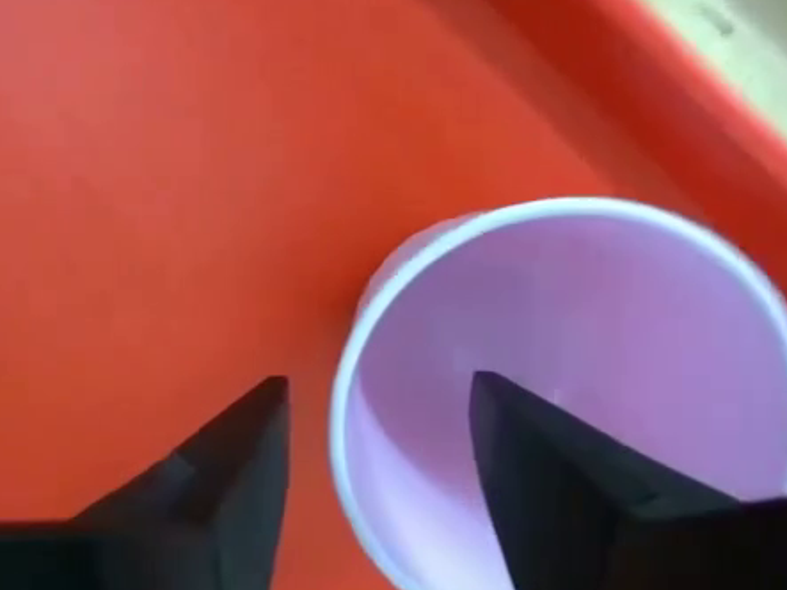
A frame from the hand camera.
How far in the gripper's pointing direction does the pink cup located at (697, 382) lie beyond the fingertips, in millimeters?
15 millimeters
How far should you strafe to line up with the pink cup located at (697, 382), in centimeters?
7.0 centimeters to the right
